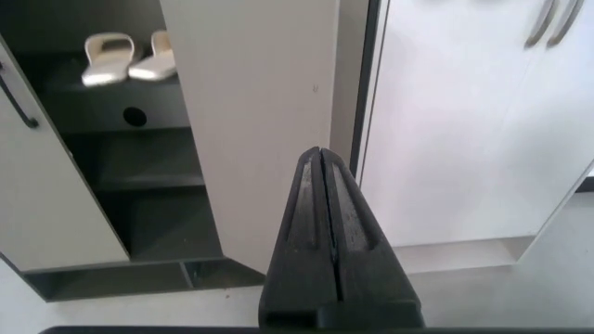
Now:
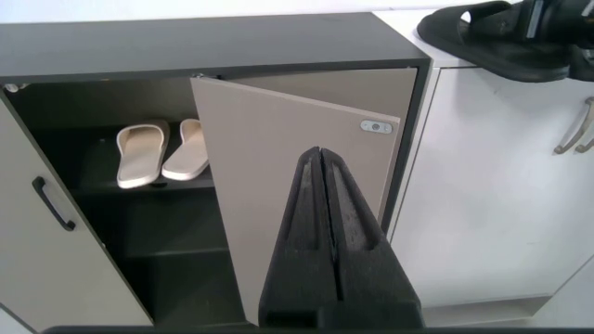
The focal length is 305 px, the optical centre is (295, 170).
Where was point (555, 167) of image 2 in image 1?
[528, 66]
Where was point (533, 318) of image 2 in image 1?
[518, 264]
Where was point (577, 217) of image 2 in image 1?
[555, 133]
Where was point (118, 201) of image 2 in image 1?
[95, 138]
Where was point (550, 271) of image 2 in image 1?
[532, 204]
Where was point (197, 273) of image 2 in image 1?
[177, 216]
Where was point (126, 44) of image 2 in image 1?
out of view
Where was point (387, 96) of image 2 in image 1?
out of view
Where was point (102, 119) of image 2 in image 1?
[76, 45]
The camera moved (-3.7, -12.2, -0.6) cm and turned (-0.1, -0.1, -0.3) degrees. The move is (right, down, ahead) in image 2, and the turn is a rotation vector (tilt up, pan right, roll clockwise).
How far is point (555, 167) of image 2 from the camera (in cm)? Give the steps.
Same point in image 1: (528, 66)
Lens distortion: small
Without the rotation = (528, 66) rotated by (0.1, 0.1, 0.3) degrees = (530, 66)
Shift in y = 66 − 167 = -101 px
Pixels from centre = 66 − 170 = -104 px
Depth = (focal length × move down − pixels from centre × move ahead) ÷ shift = (305 × (-12.2) − (-104) × (-0.6)) ÷ (-101) = (-3721 − 62.4) ÷ (-101) = -3783.4 ÷ (-101) = 37.5 cm
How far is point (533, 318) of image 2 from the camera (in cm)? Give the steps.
Same point in image 1: (518, 264)
Lens distortion: small
Without the rotation = (518, 264) rotated by (0.1, 0.1, 0.3) degrees = (518, 265)
Shift in y = 265 − 318 = -53 px
Pixels from centre = 265 − 170 = 95 px
Depth = (focal length × move down − pixels from centre × move ahead) ÷ shift = (305 × (-12.2) − 95 × (-0.6)) ÷ (-53) = (-3721 − (-57)) ÷ (-53) = -3664 ÷ (-53) = 69.1 cm
